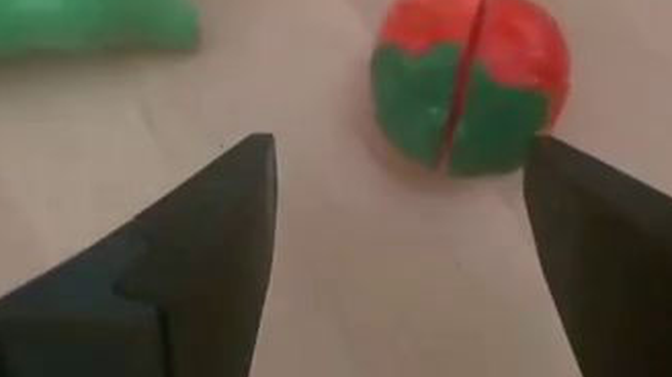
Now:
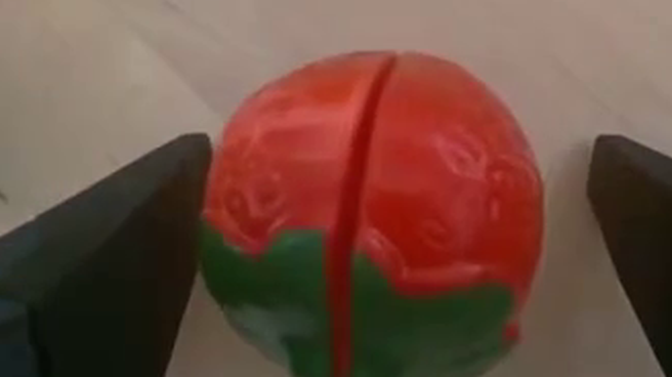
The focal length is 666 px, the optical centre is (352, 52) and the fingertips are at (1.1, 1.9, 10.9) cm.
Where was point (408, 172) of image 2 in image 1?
[506, 34]
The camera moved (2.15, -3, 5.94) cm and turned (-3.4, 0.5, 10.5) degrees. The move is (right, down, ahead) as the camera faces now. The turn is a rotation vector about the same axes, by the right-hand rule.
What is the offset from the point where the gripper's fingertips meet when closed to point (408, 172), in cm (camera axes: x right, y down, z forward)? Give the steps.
Same point in image 1: (506, 34)
Lens distortion: small
Corrected for the turn = (506, 34) rotated by (3.4, -0.5, -10.5) degrees = (491, -33)
Parallax in y = -33 - 172 = -205 px
Pixels from centre = -33 - 52 = -85 px
Depth = (focal length * move down - pixels from centre * move ahead) / parallax = (666 * (-3) - (-85) * 5.94) / (-205) = (-1998 - (-504.9)) / (-205) = -1493.1 / (-205) = 7.3 cm
Right of the camera = (x - centre x) * depth / focal length = (408 - 352) * 7.3 / 666 = 0.6 cm
Down from the camera = (y - centre y) * depth / focal length = (172 - 52) * 7.3 / 666 = 1.3 cm
Offset = (right, down, depth) - fingertips = (0.6, 1.3, 7.3) - (1.1, 1.9, 10.9) = (-0.5, -0.6, -3.6) cm
Would closing now pinch that exact spot? maybe
